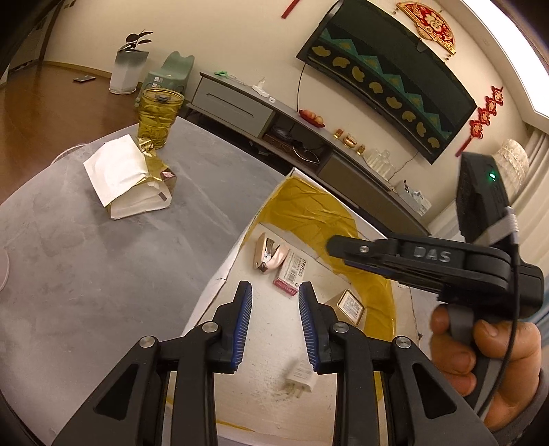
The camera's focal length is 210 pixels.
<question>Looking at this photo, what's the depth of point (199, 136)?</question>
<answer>Approx. 46.8 cm</answer>
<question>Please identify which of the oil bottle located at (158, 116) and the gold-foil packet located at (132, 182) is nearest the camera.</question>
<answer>The gold-foil packet</answer>
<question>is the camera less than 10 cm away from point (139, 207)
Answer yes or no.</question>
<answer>No</answer>
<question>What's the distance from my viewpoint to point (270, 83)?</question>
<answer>Approx. 138.1 cm</answer>
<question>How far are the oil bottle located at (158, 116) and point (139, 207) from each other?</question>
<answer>Approx. 18.9 cm</answer>
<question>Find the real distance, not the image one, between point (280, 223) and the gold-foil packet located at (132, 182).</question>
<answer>Approx. 23.5 cm</answer>
